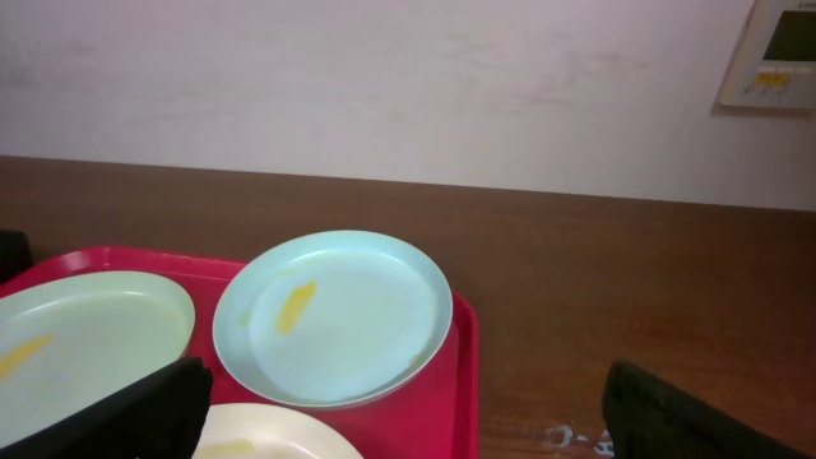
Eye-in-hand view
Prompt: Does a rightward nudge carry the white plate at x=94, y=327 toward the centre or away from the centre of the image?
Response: toward the centre

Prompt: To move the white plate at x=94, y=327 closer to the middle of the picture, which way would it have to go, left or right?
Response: right

